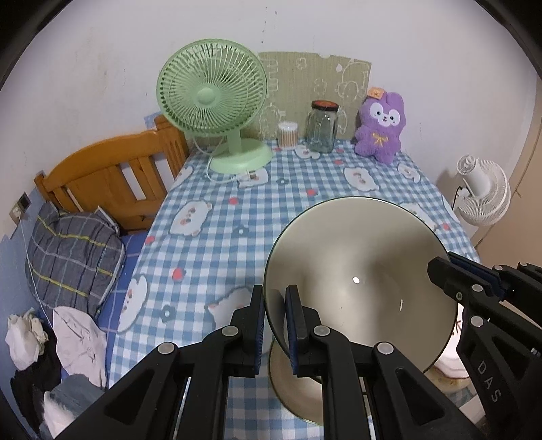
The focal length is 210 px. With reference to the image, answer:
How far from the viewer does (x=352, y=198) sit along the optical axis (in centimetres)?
13.9

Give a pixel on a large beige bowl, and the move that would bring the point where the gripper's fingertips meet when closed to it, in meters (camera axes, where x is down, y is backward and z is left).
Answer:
(355, 270), offset (-0.008, -0.024, -0.065)

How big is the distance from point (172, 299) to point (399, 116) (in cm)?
67.3

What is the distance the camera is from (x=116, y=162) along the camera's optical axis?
0.56 meters

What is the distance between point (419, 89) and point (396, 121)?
0.20m

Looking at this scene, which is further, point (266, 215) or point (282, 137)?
point (282, 137)

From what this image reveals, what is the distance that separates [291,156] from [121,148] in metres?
0.57

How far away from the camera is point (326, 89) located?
1.523 ft

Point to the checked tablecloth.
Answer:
(216, 237)

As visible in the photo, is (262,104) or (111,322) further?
(111,322)

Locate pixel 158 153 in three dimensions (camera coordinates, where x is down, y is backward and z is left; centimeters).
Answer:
(-28.0, -58.1, 38.6)

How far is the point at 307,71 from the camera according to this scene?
0.42m

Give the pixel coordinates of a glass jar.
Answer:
(322,127)

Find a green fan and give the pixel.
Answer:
[213, 101]

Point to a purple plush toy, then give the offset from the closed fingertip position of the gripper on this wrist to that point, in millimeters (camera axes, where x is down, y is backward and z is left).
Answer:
(381, 127), offset (-329, -318, -289)

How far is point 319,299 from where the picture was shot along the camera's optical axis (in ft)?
0.49

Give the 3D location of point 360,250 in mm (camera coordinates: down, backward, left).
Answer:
(10, -151, -67)

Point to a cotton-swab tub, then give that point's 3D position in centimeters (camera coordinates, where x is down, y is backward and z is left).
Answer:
(288,134), at (-27.0, -50.4, -3.9)

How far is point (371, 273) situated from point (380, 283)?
0.01m

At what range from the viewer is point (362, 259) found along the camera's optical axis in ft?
0.50

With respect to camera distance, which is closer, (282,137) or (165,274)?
(165,274)

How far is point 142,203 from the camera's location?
2.389ft

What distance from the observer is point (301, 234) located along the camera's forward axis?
137 millimetres
